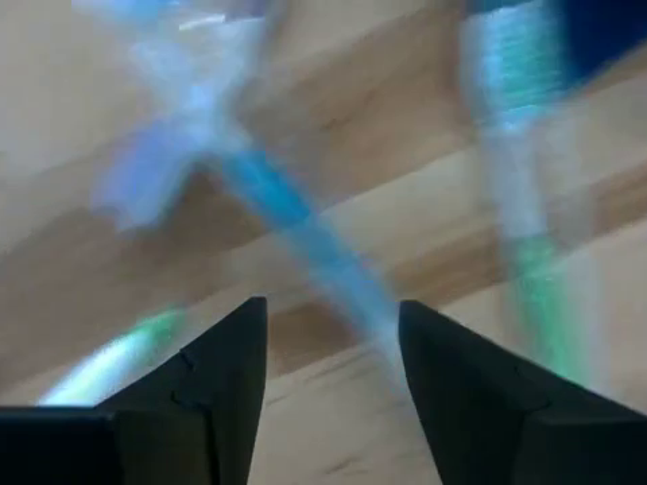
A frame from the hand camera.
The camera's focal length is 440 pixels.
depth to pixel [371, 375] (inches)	5.6
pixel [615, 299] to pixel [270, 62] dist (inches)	5.3
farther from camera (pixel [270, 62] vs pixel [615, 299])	pixel [615, 299]
